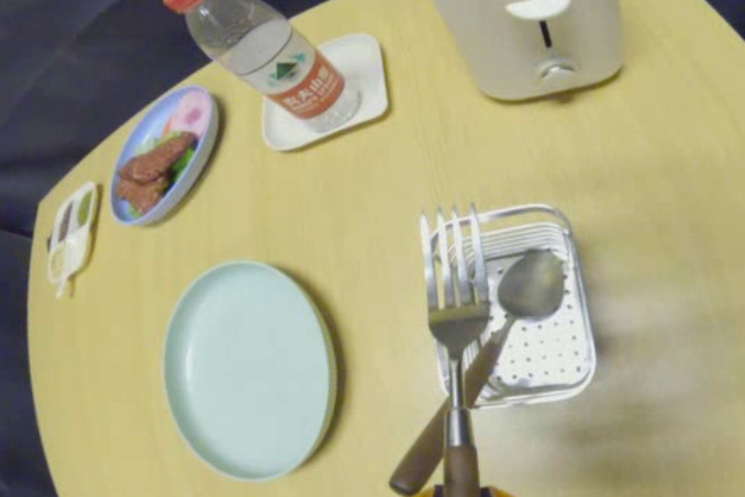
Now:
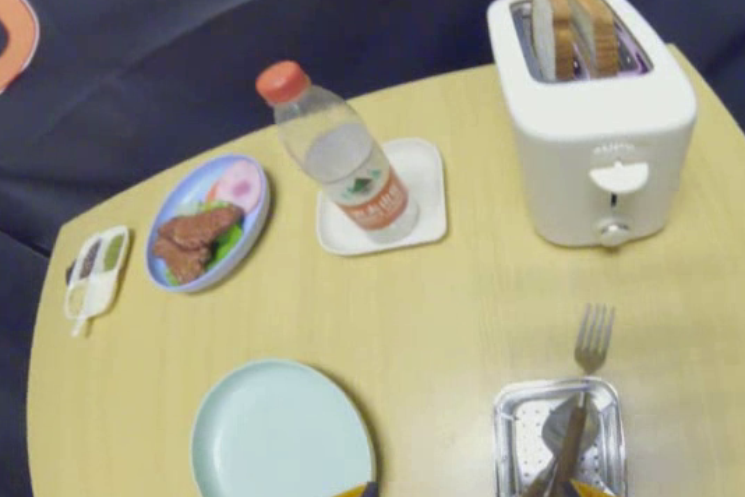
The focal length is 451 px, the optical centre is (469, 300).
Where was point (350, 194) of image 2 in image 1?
[276, 81]
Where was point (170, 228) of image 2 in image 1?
[129, 168]
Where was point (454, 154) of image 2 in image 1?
[392, 41]
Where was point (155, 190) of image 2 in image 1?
[115, 141]
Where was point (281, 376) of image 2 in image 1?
[238, 278]
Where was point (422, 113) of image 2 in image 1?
[359, 15]
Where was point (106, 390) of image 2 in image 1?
[90, 341]
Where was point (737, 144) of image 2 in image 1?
[688, 2]
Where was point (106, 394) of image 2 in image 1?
[91, 345]
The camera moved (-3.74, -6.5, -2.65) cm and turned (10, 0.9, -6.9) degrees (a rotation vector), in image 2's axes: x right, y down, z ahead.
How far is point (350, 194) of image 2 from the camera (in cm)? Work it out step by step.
Match in image 1: (276, 81)
Lens distortion: too large to triangulate
Depth by eye: about 34.2 cm
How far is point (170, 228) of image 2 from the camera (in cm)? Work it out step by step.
Match in image 1: (129, 168)
Lens distortion: too large to triangulate
Depth by eye: about 48.3 cm
